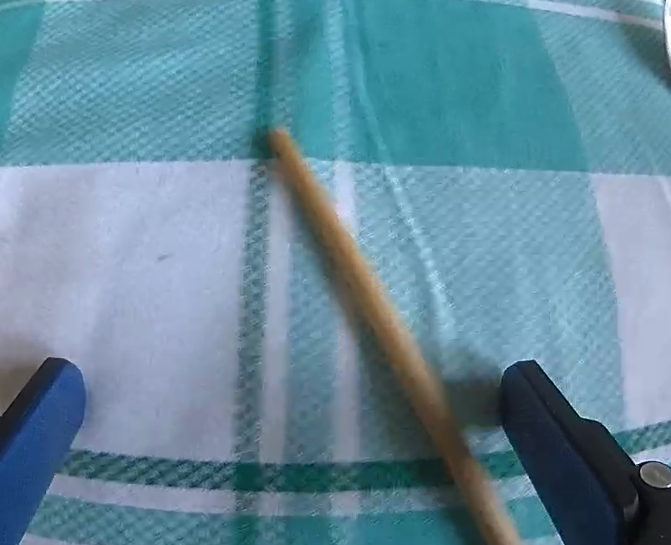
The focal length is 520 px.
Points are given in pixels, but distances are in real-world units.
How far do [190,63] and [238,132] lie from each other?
30 millimetres

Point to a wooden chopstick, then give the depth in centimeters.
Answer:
(391,337), 11.8 centimeters

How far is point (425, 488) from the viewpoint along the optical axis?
0.355ft

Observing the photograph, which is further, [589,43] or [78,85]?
[589,43]

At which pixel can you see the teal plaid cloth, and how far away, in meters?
(127,69), 0.137 meters

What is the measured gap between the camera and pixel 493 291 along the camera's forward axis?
125 millimetres

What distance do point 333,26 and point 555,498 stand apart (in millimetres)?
142

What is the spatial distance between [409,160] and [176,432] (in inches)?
3.53

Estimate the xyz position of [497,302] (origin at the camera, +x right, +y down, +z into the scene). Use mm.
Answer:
(40, 8, 124)

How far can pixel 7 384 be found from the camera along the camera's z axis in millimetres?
106

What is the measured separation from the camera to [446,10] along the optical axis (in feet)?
0.515

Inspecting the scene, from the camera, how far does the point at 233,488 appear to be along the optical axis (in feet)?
0.344

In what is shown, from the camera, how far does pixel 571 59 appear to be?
0.509 ft

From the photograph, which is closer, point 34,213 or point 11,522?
point 11,522

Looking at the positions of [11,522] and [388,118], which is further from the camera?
[388,118]

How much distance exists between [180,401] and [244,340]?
2.0 centimetres

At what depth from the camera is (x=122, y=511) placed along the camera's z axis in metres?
0.100

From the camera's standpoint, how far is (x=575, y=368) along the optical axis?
120 mm

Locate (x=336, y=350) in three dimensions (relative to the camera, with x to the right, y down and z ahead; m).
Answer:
(0.000, 0.018, 0.117)
